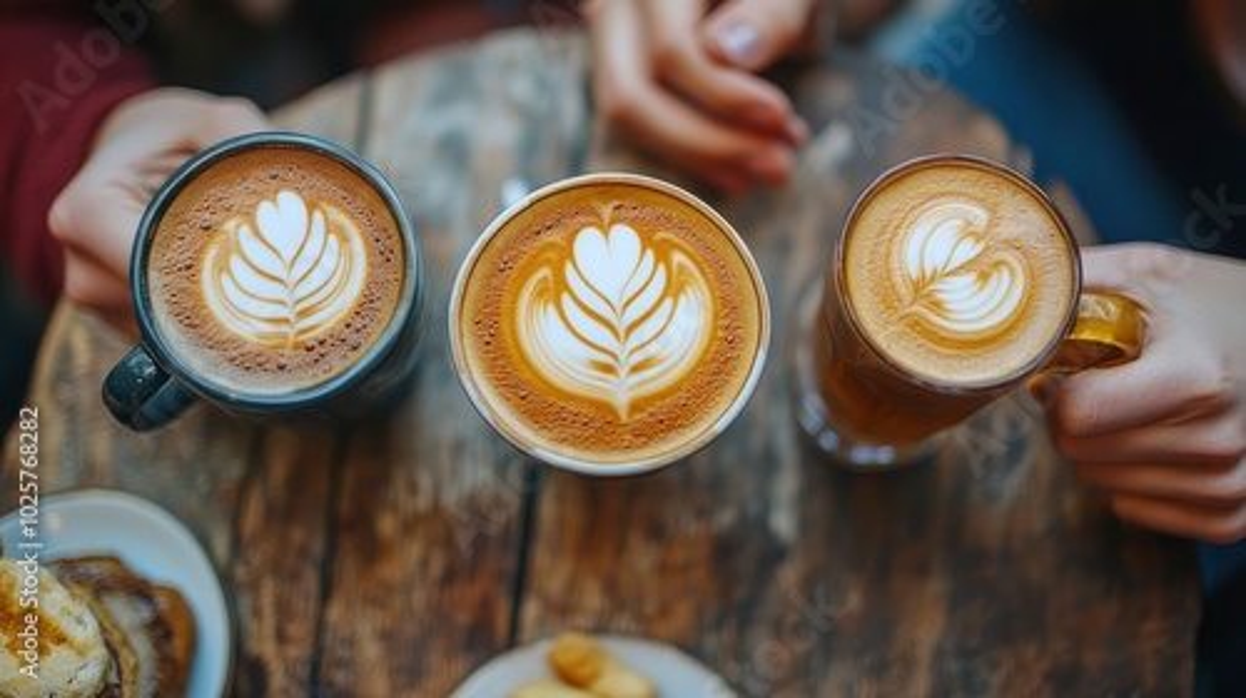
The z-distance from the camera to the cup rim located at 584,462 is 56 centimetres.
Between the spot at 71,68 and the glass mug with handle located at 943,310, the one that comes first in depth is the glass mug with handle located at 943,310.
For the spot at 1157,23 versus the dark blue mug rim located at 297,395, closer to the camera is the dark blue mug rim located at 297,395.
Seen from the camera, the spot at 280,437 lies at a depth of 63 centimetres.
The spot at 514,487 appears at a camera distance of 63 centimetres.
